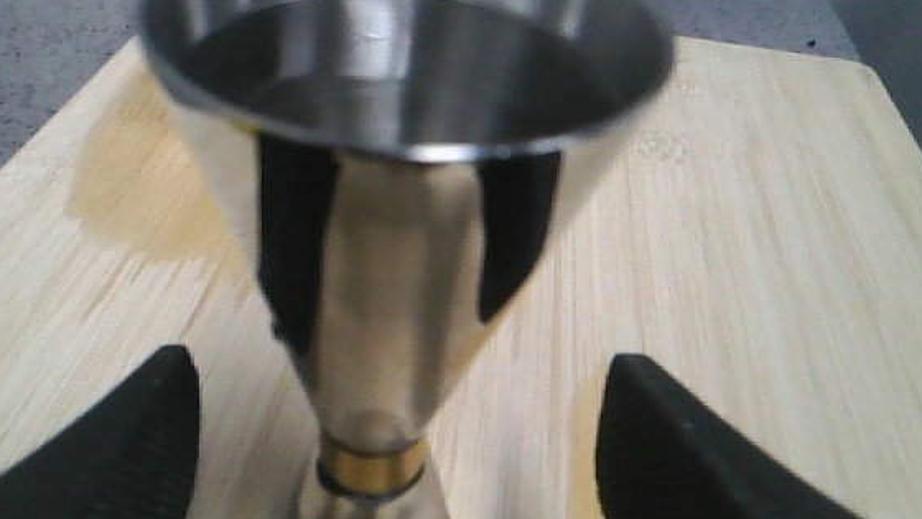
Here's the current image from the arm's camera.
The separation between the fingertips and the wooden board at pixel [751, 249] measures 0.150 m.
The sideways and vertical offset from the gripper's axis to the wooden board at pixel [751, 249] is 0.099 m to the right and 0.029 m down.
